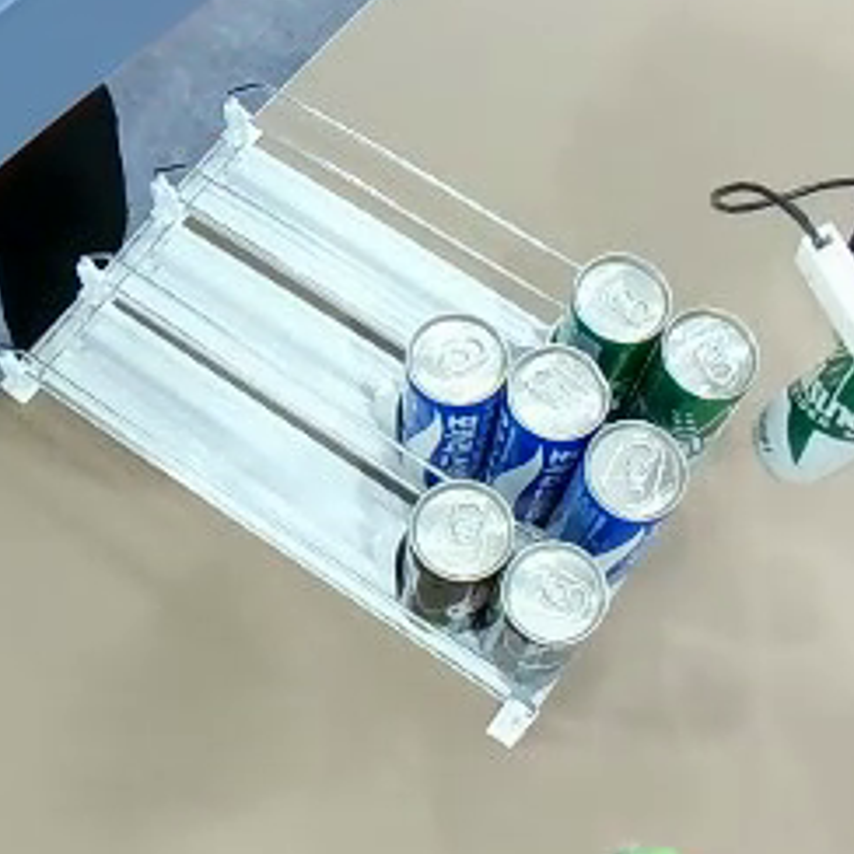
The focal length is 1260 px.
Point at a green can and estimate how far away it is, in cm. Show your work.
Position in the image: (694, 386)
Edges: (659, 351), (735, 402)
Size in the image = sqrt((735 - 659)**2 + (402 - 351)**2) = 92 px
Real size ~ 4.6 cm
Depth = focal length * real size / size in the image = 1260 * 4.6 / 92 = 63.0 cm
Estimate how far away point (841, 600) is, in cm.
70.4
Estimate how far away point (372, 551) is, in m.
0.725
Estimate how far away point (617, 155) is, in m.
0.810
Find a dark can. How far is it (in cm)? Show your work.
Position in the image: (460, 519)
Edges: (408, 540), (502, 568)
Size in the image = sqrt((502 - 408)**2 + (568 - 540)**2) = 98 px
Real size ~ 4.7 cm
Depth = focal length * real size / size in the image = 1260 * 4.7 / 98 = 60.4 cm
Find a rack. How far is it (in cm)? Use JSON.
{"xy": [236, 344], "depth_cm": 77.4}
